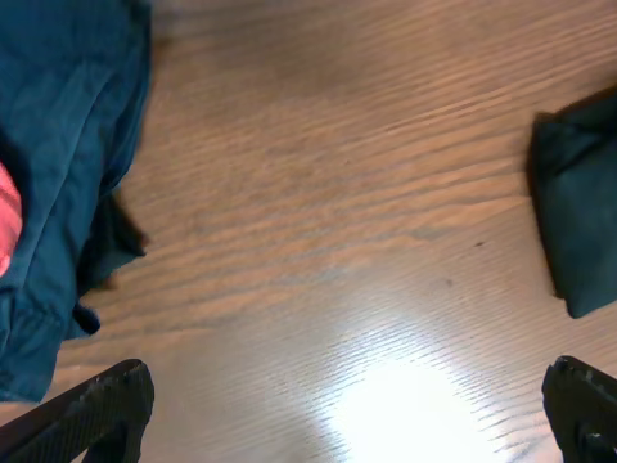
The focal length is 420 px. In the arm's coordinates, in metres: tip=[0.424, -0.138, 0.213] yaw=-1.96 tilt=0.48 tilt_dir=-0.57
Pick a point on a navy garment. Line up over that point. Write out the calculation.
Navy garment: at (54, 53)
Spot straight below the gripper: (322, 280)
Gap right in the picture ≈ -0.141 m
Gap up in the picture ≈ 0.127 m
Picture right, in the arm's axes = (cos(yaw), sin(yaw)) = (cos(-1.96), sin(-1.96)) = (-0.379, -0.925)
Picture up, in the arm's axes = (-sin(yaw), cos(yaw)) = (0.925, -0.379)
Move = gap right × picture right + gap up × picture up = -0.141 × (-0.379, -0.925) + 0.127 × (0.925, -0.379) = (0.171, 0.082) m
Goal = tip + move = (0.424, -0.138) + (0.171, 0.082) = (0.595, -0.056) m
Distance to move = √(0.171² + 0.082²) = 0.190 m
Already lined up (within 0.02 m)? 0.190 ≥ 0.02, so no
